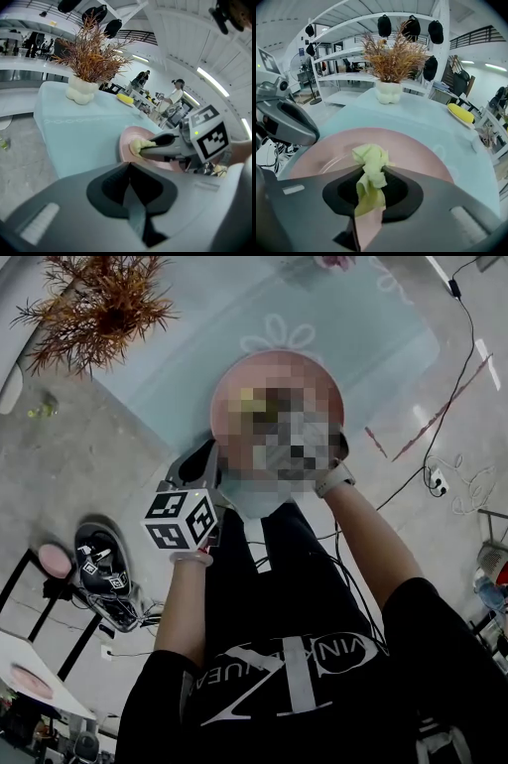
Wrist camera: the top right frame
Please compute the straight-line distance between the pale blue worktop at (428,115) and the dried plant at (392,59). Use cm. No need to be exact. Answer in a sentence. distance from the pale blue worktop at (428,115) to the dried plant at (392,59) is roughly 23 centimeters
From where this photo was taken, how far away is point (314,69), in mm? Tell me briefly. The distance from the camera to point (314,69) is 890 millimeters.
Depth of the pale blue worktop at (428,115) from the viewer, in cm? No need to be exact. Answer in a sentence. The camera sees the pale blue worktop at (428,115) at a depth of 26 centimeters.
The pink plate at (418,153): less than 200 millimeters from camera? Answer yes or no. yes
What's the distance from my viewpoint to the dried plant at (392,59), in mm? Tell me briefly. The dried plant at (392,59) sits 167 millimeters from the camera.
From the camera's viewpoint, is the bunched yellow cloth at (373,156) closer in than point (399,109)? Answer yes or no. yes
